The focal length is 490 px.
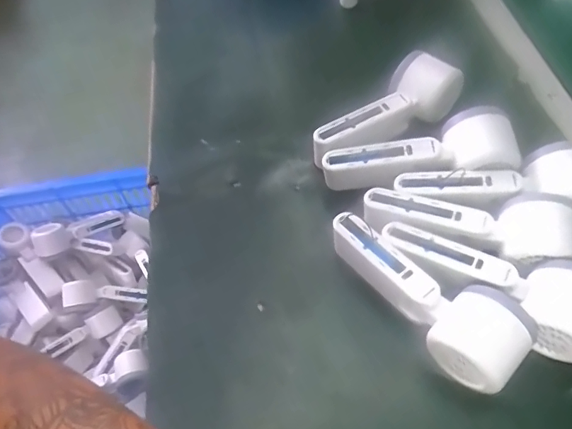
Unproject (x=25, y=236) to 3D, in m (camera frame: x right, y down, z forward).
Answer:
(-0.448, 0.038, 0.835)

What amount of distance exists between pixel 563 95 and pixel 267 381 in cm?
41.5

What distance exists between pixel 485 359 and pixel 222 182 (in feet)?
0.871

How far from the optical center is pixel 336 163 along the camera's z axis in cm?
42.8

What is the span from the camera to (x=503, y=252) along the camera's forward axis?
0.371m

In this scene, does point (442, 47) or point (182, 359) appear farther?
point (442, 47)

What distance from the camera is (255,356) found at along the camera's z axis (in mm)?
379

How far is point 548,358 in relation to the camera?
13.82 inches

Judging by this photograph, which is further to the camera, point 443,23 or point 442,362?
point 443,23

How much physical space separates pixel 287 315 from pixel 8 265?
25.88 inches

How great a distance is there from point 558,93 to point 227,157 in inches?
13.72

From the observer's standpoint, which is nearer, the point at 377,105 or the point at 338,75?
the point at 377,105

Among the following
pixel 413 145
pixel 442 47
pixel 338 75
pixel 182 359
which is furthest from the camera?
pixel 442 47

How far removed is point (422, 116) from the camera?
0.468 m

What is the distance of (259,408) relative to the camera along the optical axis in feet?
1.176

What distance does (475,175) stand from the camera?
400 millimetres

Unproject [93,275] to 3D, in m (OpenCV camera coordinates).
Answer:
(-0.338, 0.108, 0.854)

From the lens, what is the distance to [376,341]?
0.373m

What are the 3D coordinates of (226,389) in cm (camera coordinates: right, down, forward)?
(-4.5, 13.2, 36.7)

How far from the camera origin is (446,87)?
1.507ft

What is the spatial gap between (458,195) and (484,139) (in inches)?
2.03

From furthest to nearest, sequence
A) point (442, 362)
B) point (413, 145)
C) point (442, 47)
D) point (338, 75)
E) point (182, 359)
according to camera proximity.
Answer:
point (442, 47) → point (338, 75) → point (413, 145) → point (182, 359) → point (442, 362)

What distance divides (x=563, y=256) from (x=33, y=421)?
1.201ft
